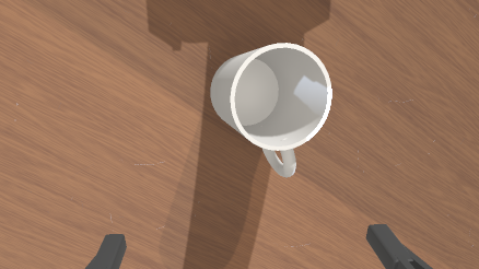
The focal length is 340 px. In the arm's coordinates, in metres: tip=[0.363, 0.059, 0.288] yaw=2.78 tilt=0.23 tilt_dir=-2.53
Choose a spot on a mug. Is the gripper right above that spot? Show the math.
Mug: pixel (274, 99)
Where the gripper would land: (197, 137)
Error right in the picture ~ 0.077 m
Error up in the picture ~ 0.036 m
Picture right, in the arm's axes = (cos(yaw), sin(yaw)) = (cos(2.78), sin(2.78)) = (-0.935, 0.354)
Picture up, in the arm's axes = (-sin(yaw), cos(yaw)) = (-0.354, -0.935)
Move = error right * picture right + error up * picture up = 0.077 * (-0.935, 0.354) + 0.036 * (-0.354, -0.935) = (-0.085, -0.006) m
New position = tip + move = (0.363, 0.059) + (-0.085, -0.006) = (0.278, 0.053) m
Length of the move = sqrt((-0.085)**2 + (-0.006)**2) = 0.085 m
Lined up (within 0.02 m)? 0.085 >= 0.02, so no
